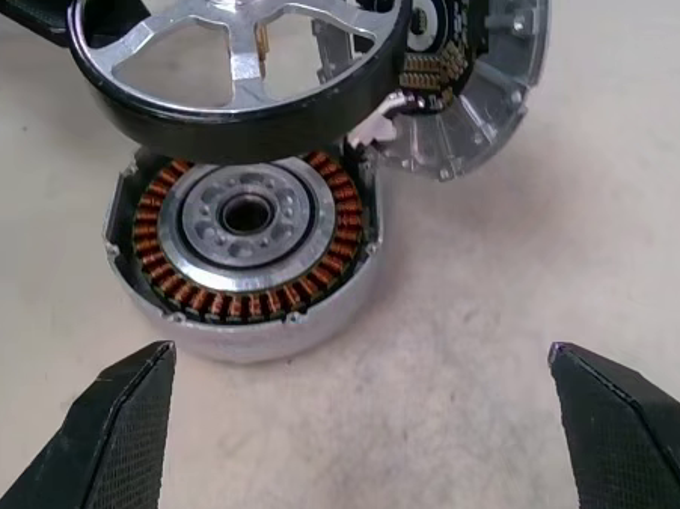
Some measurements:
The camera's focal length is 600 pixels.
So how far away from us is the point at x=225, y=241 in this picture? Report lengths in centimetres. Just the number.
17.9
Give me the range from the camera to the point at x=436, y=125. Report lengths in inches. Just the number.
6.5
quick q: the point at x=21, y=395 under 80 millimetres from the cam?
No.
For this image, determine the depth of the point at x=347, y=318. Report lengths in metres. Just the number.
0.180
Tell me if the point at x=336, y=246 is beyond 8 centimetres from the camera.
Yes.
